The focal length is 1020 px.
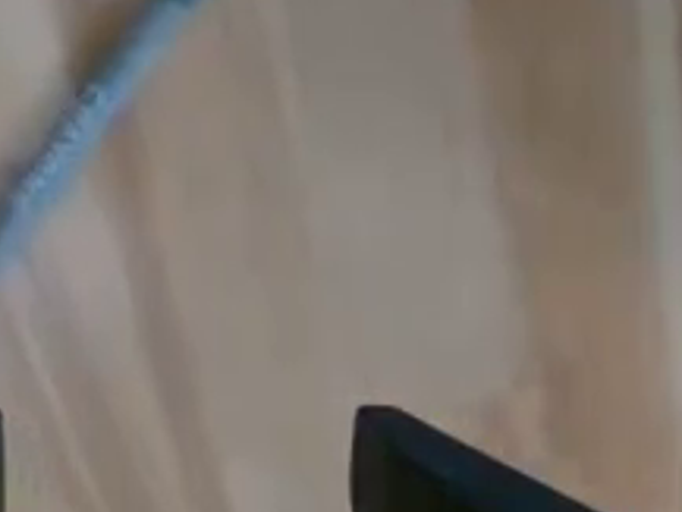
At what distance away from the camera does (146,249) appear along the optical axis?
0.230 metres

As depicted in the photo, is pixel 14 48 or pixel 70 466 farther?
pixel 70 466

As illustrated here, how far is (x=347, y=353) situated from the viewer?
0.251 metres

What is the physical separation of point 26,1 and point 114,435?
103 millimetres

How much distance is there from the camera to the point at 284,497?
0.257 m

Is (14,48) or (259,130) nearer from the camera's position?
(14,48)

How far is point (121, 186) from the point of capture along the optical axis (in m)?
0.225

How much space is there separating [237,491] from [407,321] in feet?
0.193

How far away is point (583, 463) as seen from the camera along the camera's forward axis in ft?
0.906

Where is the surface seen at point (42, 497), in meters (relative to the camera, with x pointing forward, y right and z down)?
(0.239, -0.072, 0.059)

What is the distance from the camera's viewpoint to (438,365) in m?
0.258

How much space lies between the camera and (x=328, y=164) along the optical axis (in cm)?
23.7

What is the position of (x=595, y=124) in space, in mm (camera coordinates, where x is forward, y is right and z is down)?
(252, 55, -30)

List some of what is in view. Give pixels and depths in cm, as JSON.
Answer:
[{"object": "grey crayon", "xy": [83, 117], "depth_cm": 21.7}]

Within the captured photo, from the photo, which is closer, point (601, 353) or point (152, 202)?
point (152, 202)

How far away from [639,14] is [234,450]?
135mm

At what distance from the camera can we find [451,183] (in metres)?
0.246
